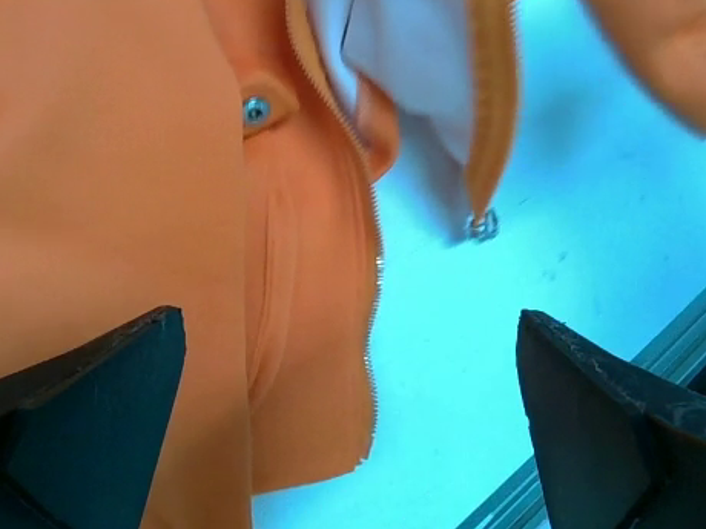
Prompt: Suppose the robot spins its wrist half a turn around the camera's viewing axis. Would the jacket located at 154,80 then appear right or left of the zipper located at 313,72? Answer in JSON.
Response: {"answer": "right"}

Prompt: Which direction, right or left as seen in the image, should the zipper located at 313,72 be nudged to get it closer to the jacket located at 154,80? Answer in JSON.
Response: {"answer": "left"}

